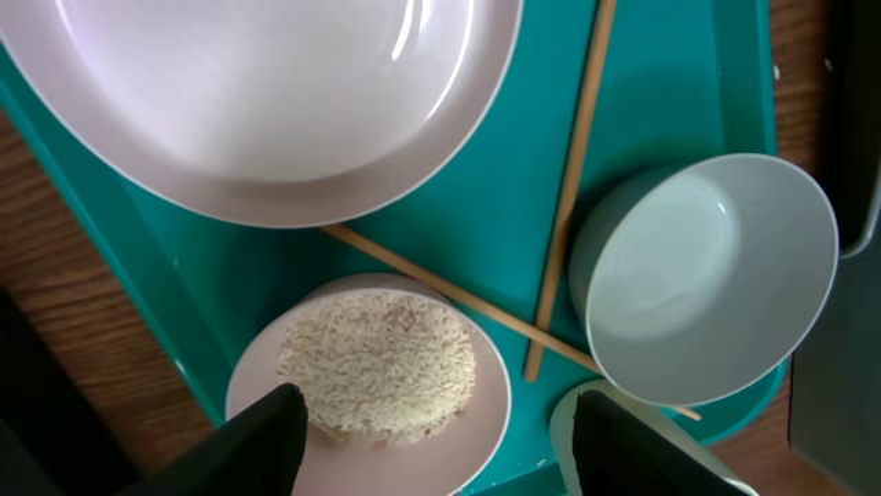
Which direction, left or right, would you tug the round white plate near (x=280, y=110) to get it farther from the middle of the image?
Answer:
left
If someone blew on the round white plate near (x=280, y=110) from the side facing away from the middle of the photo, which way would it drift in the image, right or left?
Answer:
right
